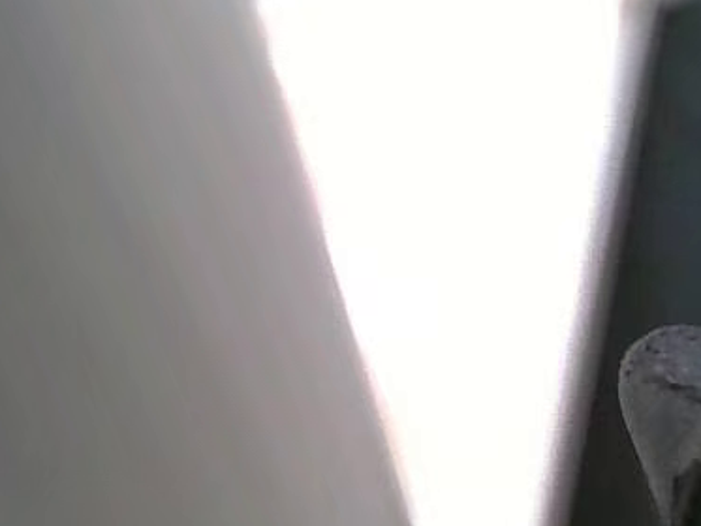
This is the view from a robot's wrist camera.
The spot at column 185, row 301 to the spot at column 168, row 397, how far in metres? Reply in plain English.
Close to 0.009 m.
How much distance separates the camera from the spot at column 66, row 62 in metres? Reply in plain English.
Its depth is about 0.066 m.
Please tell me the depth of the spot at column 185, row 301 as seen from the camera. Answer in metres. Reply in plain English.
Somewhere near 0.073 m.
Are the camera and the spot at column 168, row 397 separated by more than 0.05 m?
Yes
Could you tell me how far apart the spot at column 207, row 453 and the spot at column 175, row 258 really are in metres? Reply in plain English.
About 0.020 m.
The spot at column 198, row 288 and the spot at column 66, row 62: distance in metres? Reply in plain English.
About 0.023 m.
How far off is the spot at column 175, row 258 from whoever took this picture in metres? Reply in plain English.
It's 0.073 m away.
